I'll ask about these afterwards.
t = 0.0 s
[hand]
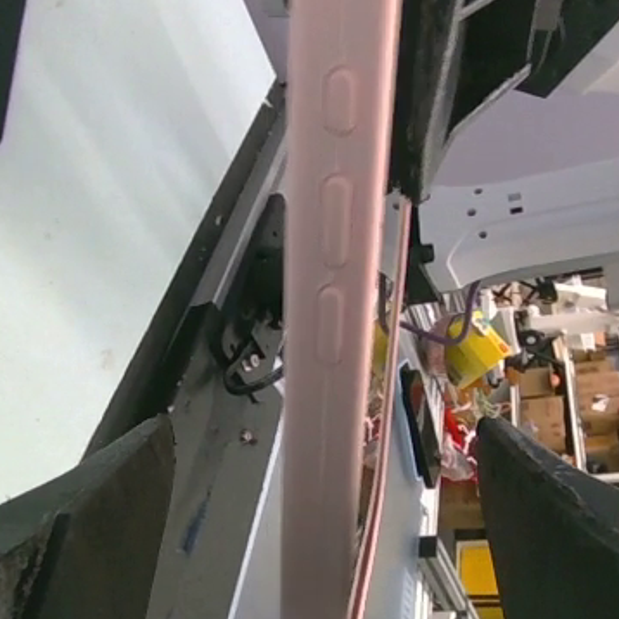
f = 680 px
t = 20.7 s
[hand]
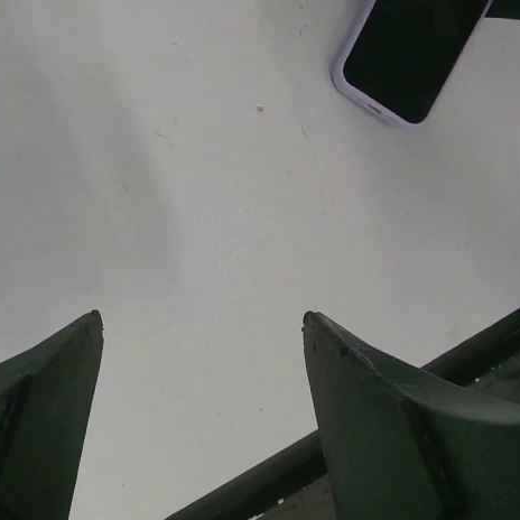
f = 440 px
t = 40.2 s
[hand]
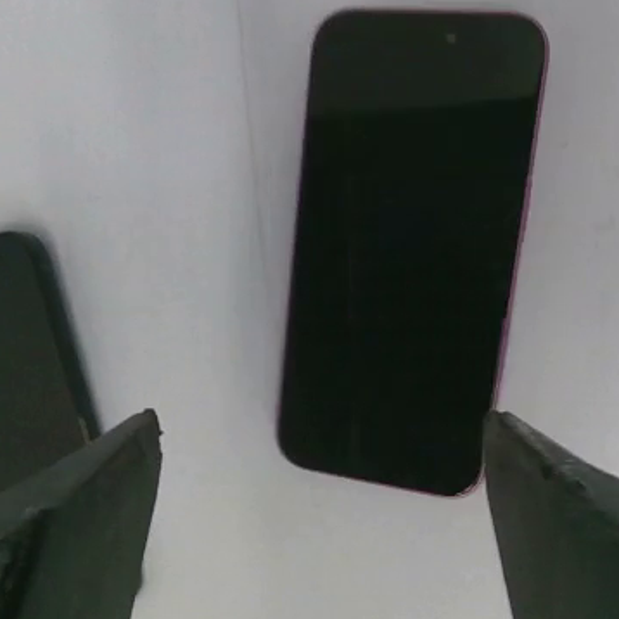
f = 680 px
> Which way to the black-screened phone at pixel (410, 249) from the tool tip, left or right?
right
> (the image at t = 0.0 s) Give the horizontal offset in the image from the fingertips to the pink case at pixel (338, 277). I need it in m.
0.003 m to the right
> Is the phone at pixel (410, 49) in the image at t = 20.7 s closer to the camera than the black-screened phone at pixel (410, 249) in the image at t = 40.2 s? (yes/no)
no
